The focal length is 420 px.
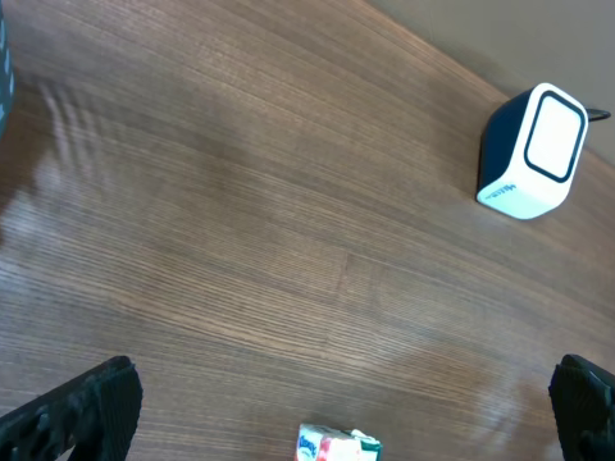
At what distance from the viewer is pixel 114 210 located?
308mm

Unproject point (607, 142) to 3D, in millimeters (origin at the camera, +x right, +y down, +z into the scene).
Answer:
(423, -124, 543)

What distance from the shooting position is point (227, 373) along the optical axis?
311 millimetres

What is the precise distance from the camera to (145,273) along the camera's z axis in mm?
306

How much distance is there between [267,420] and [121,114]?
0.834 feet

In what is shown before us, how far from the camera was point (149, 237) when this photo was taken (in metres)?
0.313

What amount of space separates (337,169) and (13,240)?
0.811 ft

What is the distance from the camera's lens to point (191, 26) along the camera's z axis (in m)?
0.364

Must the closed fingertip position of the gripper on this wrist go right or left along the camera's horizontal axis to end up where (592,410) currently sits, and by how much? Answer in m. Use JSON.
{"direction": "right", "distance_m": 0.047}

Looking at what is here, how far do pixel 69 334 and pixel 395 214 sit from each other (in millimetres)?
279

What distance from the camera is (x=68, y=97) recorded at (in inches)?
12.39

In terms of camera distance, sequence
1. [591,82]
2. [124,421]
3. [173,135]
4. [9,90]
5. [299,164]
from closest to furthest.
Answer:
[124,421] < [9,90] < [173,135] < [299,164] < [591,82]

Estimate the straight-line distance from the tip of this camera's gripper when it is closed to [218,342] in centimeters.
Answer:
23.6

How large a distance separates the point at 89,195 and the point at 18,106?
0.074 metres

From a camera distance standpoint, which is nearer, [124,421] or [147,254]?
[124,421]

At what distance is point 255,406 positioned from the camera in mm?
312

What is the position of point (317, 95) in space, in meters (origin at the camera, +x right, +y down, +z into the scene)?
(0.010, -0.129, 0.398)

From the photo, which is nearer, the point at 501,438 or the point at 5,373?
the point at 5,373

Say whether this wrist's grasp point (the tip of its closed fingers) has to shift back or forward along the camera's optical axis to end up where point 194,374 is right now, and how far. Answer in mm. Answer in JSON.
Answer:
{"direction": "forward", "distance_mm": 208}

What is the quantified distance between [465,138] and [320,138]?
186 millimetres

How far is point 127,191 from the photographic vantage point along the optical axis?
1.032 ft

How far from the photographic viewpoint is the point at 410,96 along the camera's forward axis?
0.445 m

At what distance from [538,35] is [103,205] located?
1.520 feet

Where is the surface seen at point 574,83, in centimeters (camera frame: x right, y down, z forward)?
(32.6, -18.0, 47.6)

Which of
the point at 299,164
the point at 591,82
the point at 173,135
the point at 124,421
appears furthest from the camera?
the point at 591,82

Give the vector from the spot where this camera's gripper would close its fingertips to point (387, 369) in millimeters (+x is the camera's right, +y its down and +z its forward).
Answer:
(62, 88, 265)

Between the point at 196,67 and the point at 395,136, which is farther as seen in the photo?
the point at 395,136
